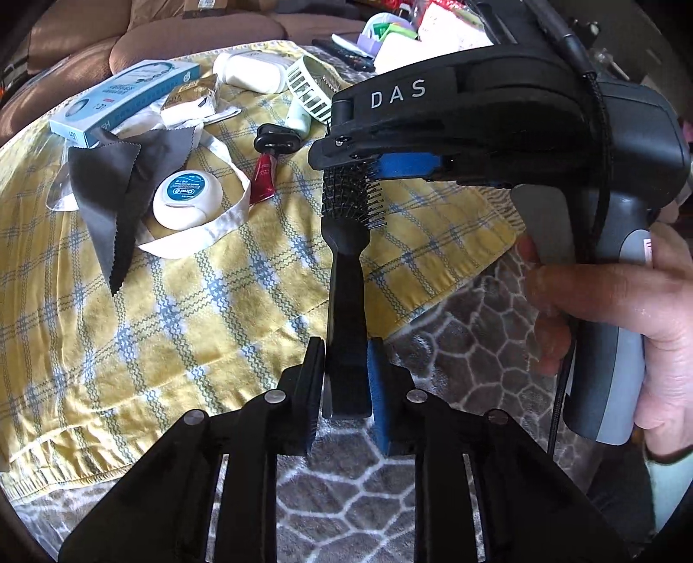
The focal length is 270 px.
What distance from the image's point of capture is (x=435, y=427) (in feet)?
0.209

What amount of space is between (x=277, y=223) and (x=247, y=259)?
0.107ft

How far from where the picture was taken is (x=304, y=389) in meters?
0.085

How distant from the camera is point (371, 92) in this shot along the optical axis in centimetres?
7.4

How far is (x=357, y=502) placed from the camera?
0.330 ft

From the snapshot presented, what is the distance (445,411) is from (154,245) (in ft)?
0.517

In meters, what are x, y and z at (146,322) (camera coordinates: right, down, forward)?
(-0.101, 0.022, 0.107)

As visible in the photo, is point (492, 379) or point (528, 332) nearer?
point (492, 379)

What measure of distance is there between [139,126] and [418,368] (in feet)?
1.043

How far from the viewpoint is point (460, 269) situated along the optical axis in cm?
19.0

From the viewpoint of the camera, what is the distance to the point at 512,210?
0.894 feet

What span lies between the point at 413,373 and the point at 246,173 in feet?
0.585

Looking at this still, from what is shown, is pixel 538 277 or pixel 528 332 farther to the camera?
pixel 528 332

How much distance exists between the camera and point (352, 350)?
122 millimetres

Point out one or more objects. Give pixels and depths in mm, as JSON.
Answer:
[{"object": "yellow checked cloth", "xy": [182, 312], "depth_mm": 118}]

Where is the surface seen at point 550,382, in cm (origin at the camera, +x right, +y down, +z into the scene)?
(17.9, 9.0, 16.8)

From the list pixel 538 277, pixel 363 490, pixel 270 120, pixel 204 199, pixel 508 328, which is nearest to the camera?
pixel 538 277

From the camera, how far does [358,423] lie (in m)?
0.122
